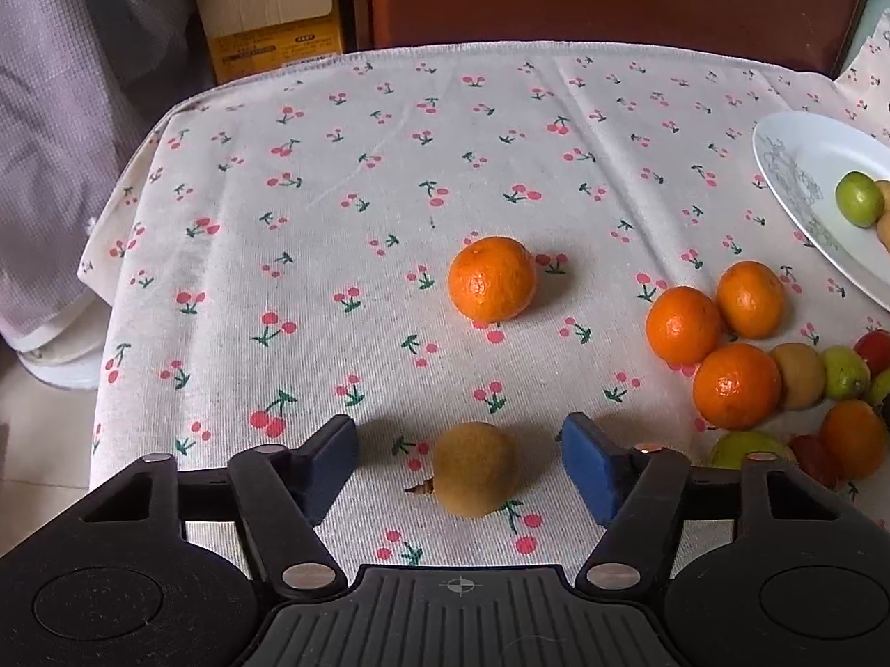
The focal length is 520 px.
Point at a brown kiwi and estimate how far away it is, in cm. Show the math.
Location: (475, 461)
Edge pixels: (434, 469), (517, 469)
Size in pixels = 517 - 434 = 83 px
Actual size ≈ 2.4 cm
Distance = focal length * actual size / size in pixels = 520 * 2.4 / 83 = 15.0 cm
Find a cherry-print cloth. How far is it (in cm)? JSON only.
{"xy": [270, 253], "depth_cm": 21.2}
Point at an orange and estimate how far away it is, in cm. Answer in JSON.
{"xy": [738, 385], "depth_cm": 15.6}
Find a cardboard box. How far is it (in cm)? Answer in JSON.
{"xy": [270, 8], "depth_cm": 38.0}
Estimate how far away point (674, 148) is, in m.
0.278
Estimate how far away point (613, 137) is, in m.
0.277
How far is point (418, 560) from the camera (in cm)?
14.0
